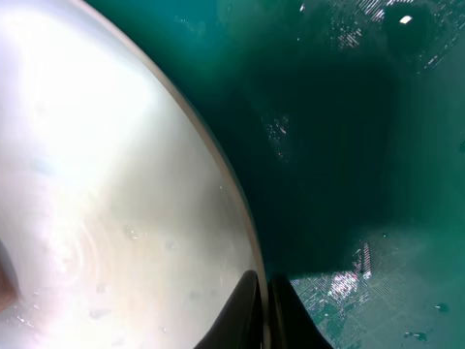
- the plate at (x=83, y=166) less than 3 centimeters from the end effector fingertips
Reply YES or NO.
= NO.
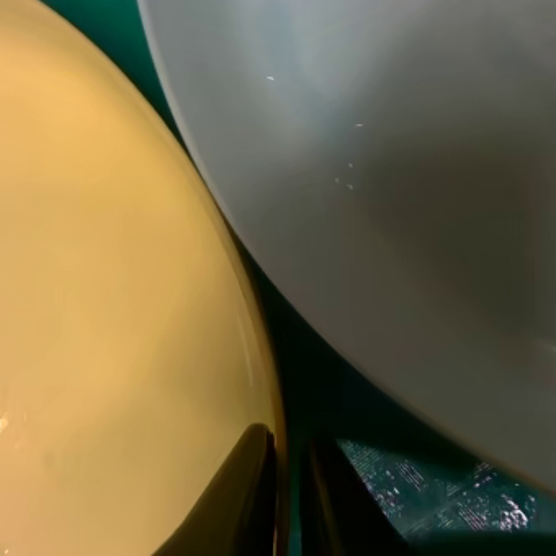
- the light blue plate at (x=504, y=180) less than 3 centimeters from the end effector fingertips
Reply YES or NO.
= NO.
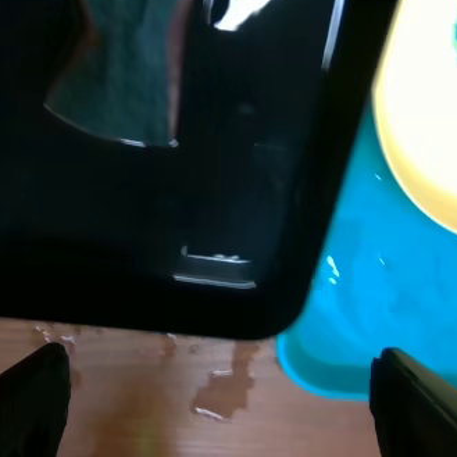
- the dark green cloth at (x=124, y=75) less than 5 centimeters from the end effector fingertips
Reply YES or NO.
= NO.
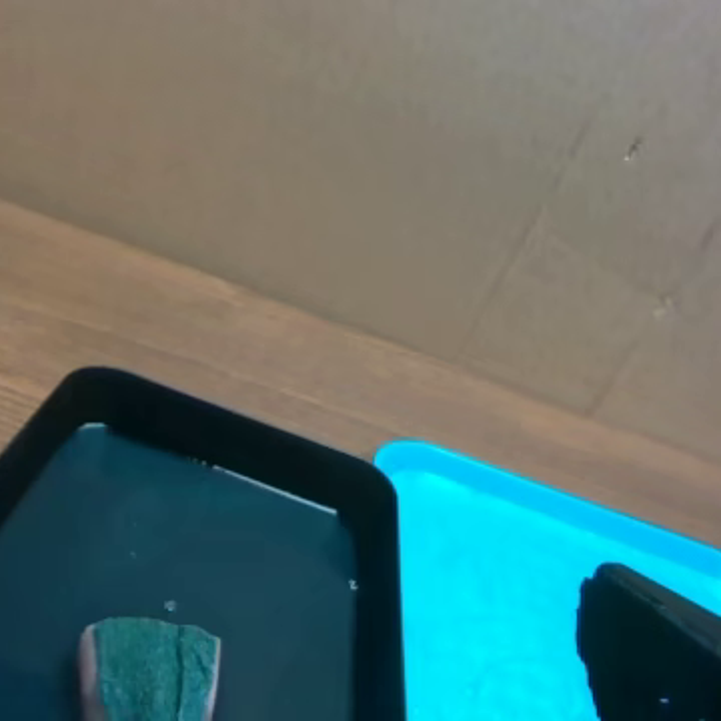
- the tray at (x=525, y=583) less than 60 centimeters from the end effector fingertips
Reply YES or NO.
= YES.
